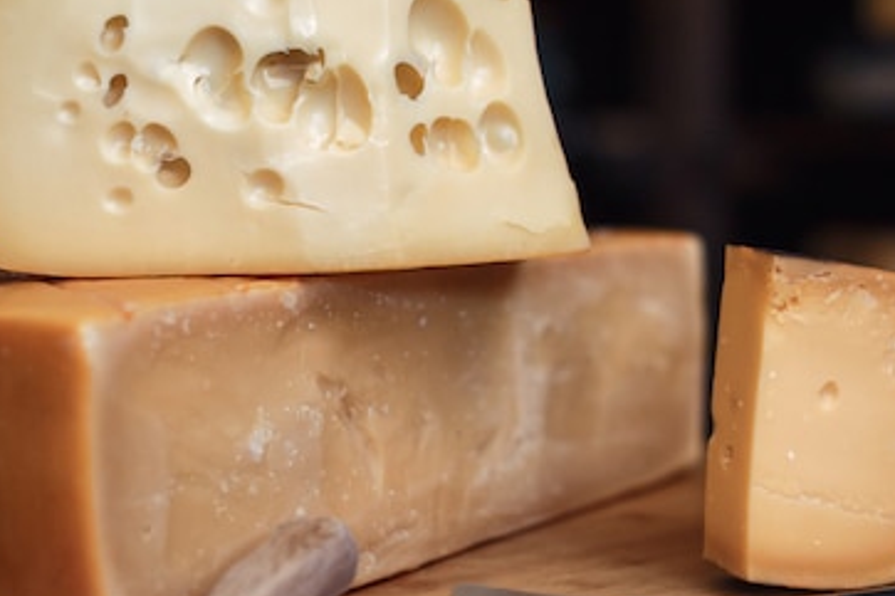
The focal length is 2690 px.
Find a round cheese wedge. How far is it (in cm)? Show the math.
Location: (841, 424)
Edge pixels: (836, 587), (844, 263)
Apparent size = sqrt((844 - 836)**2 + (587 - 263)**2) = 324 px
True size ~ 10.4 cm
Depth = focal length * true size / apparent size = 2690 * 10.4 / 324 = 86.3 cm
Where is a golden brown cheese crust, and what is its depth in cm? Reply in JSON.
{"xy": [275, 419], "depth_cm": 86.5}
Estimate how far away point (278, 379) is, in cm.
86.5
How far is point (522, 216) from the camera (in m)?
0.907
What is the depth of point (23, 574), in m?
0.819
